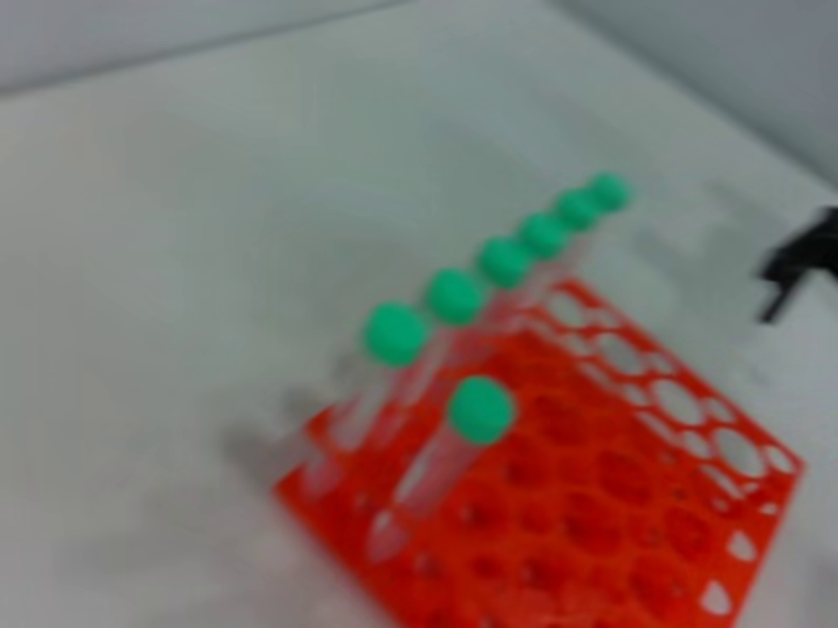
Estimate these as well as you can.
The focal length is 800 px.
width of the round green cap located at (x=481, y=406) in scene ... 2.1 cm.
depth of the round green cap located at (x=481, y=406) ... 25.6 cm.
